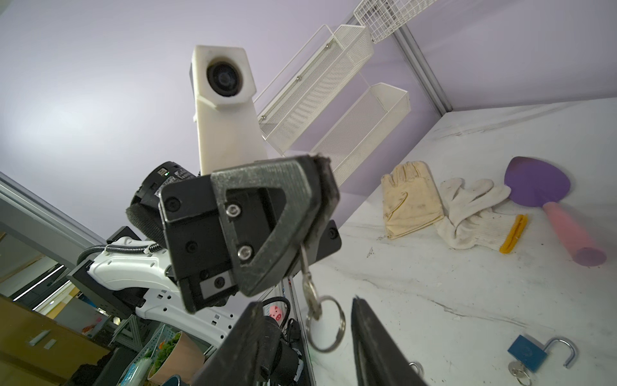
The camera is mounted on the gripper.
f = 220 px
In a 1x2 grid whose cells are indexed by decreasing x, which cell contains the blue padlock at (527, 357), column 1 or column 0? Column 0.
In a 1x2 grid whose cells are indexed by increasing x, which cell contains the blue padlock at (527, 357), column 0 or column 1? Column 1.
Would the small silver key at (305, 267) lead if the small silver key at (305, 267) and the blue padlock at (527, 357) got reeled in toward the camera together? Yes.
